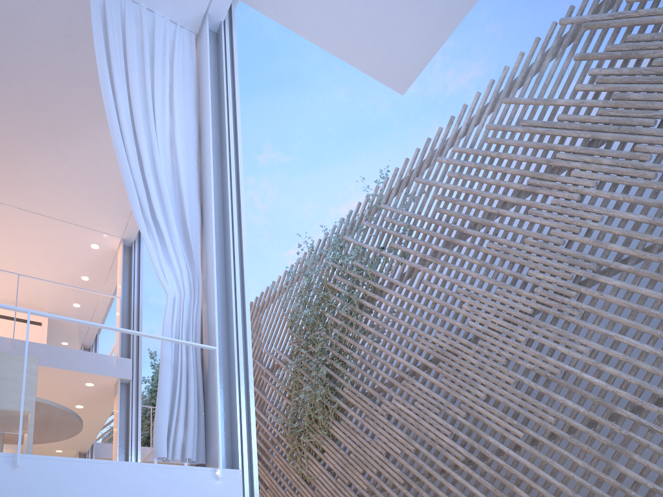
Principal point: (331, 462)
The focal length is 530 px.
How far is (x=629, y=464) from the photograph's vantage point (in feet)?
8.63

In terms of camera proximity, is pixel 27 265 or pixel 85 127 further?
pixel 27 265

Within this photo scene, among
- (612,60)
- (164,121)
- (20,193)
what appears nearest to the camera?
(164,121)

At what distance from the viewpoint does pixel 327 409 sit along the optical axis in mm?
4580

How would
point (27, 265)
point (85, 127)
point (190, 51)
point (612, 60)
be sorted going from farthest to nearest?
1. point (27, 265)
2. point (85, 127)
3. point (612, 60)
4. point (190, 51)

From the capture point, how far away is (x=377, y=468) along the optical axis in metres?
3.94

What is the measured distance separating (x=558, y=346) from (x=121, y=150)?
7.70 ft

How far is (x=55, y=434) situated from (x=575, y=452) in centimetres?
351

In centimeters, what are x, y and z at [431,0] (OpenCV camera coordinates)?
(54, -249, 287)

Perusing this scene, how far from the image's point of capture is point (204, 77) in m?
2.57

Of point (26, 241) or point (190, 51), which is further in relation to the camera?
point (26, 241)

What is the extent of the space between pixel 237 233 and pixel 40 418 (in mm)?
1162

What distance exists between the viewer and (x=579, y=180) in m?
2.93

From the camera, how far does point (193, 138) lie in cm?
252

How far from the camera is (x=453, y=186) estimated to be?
364cm

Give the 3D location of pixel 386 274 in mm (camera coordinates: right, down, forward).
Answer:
(430, -1476, 4183)

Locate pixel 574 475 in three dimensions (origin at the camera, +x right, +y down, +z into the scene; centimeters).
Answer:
(127, 7, 278)

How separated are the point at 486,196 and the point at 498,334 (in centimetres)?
95

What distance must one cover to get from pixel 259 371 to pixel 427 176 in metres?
2.60

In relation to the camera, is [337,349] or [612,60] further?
[337,349]

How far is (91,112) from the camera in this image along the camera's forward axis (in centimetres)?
310

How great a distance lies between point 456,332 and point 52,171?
2.85m

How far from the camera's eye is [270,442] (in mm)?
5157
